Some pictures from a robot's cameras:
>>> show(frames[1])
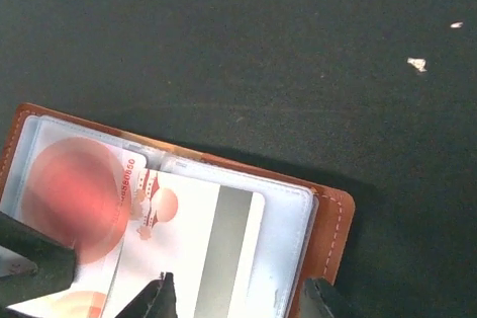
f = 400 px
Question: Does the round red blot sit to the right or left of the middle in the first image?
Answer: left

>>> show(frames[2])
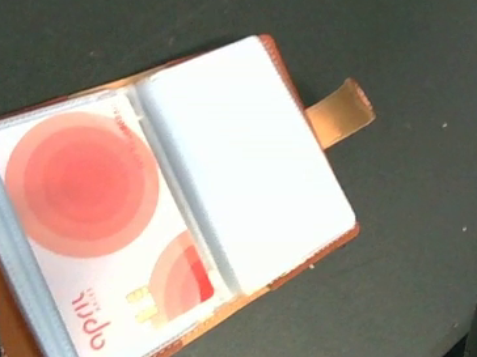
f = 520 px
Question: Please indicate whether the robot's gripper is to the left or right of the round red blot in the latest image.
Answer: right

